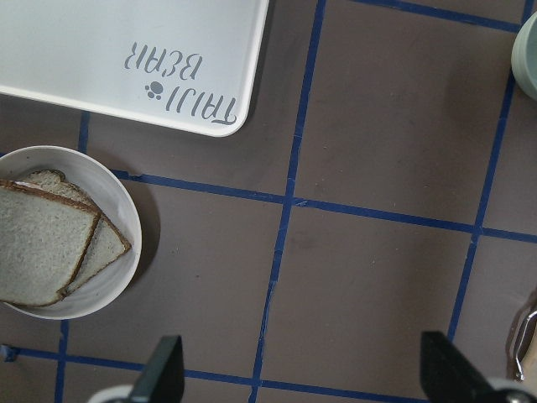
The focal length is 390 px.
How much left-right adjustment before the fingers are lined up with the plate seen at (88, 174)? left: 22.0 cm
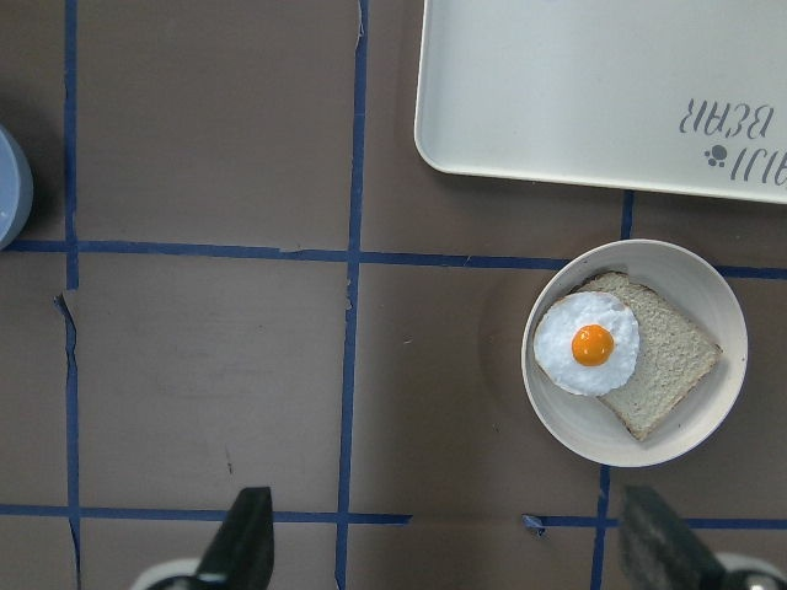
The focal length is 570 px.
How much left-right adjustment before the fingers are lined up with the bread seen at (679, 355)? right: 23.6 cm
